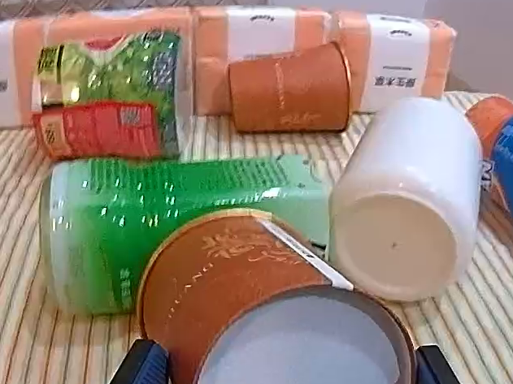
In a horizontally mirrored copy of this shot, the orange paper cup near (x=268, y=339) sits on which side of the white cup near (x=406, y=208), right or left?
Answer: Right.
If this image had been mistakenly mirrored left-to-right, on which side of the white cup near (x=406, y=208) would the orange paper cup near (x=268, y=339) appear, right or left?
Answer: Right.
